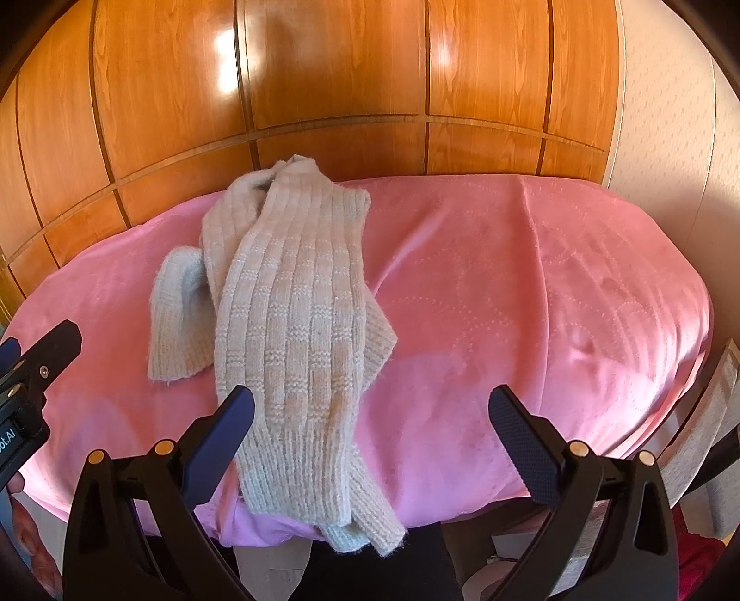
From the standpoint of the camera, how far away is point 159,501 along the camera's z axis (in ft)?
0.132

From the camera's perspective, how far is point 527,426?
76 millimetres

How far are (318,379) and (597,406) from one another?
0.843 feet

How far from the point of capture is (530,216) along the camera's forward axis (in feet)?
1.381

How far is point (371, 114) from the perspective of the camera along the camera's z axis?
50.8cm

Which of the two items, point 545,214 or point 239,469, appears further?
point 545,214

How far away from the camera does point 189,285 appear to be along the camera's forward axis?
0.244 metres

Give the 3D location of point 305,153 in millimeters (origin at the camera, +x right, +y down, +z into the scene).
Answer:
(-141, -343, 545)

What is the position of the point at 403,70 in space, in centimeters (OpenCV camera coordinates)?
(7.2, -50.7, 44.3)

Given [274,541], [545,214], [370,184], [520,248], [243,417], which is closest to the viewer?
[243,417]

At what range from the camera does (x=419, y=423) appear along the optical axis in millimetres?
201

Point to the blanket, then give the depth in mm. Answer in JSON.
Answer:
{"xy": [532, 287], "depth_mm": 283}

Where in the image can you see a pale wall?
[670, 115]

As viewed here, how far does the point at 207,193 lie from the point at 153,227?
150 millimetres

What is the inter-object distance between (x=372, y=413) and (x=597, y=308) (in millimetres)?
290

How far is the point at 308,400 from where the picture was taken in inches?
7.01

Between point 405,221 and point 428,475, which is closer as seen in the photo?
point 428,475

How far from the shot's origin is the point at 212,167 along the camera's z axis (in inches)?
20.03

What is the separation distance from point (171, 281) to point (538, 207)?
0.588 m
